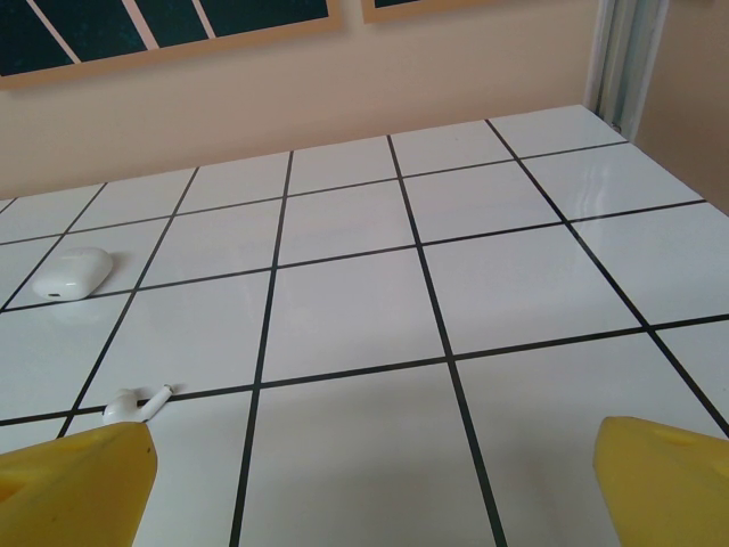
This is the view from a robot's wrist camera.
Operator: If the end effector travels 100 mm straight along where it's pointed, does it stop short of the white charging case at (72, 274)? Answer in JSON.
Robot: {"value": true}
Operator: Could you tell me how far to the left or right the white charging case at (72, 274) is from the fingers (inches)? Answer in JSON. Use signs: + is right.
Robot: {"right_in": -8.1}
